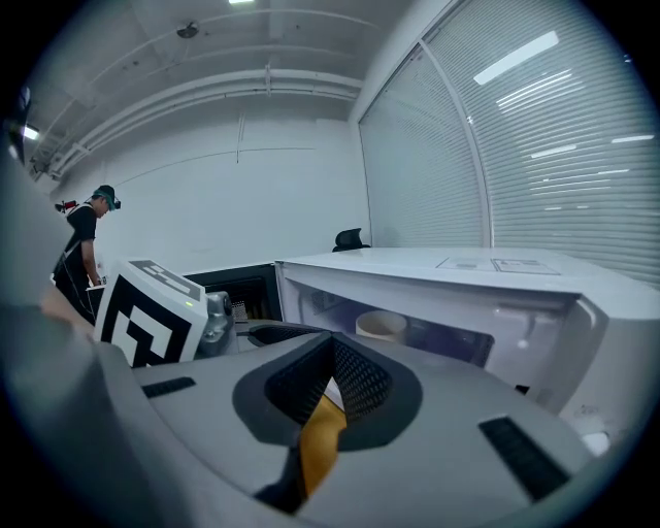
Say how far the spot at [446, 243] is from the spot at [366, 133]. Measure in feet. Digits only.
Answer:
4.9
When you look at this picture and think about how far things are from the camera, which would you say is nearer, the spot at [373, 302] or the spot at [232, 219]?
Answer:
spot at [373, 302]
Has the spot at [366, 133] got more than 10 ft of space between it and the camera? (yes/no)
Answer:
no
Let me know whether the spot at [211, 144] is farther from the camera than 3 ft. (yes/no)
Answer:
yes
